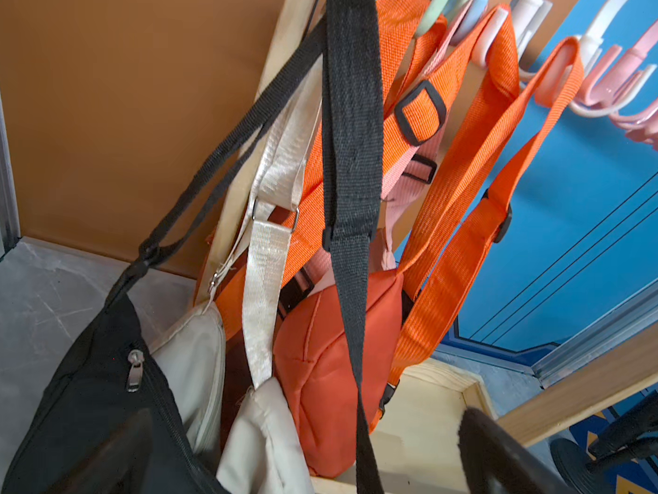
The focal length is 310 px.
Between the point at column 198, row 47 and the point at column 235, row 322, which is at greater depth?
The point at column 198, row 47
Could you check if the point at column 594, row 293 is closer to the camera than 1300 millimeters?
Yes
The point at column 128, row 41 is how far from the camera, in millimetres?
About 339 millimeters
